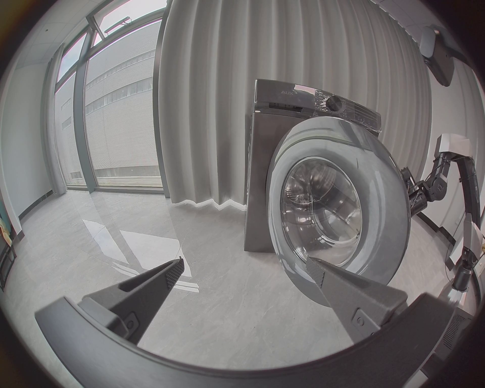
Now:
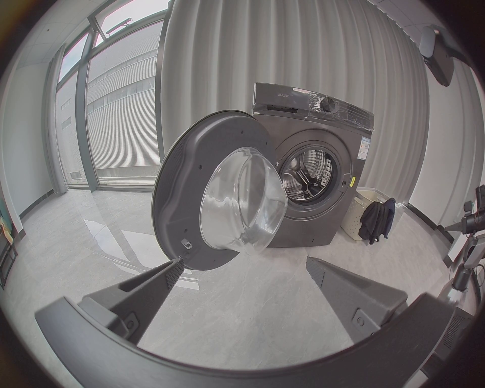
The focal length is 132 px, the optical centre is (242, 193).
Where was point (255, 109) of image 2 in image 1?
[256, 107]
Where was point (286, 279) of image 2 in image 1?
[288, 286]
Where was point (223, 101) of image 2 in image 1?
[222, 100]
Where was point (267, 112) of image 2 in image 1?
[269, 111]
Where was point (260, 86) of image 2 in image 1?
[262, 82]
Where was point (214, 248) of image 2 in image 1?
moved
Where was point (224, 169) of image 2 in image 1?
moved
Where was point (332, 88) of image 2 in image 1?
[336, 87]
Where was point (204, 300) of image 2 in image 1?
[203, 309]
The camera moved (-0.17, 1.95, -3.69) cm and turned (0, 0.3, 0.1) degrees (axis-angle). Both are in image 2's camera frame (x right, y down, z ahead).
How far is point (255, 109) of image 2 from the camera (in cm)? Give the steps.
Same point in image 1: (256, 107)
Lens distortion: too large to triangulate
Depth by eye ≈ 44.1 cm
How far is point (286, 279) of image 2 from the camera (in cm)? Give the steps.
Same point in image 1: (288, 286)
Lens distortion: too large to triangulate
Depth by eye ≈ 59.3 cm
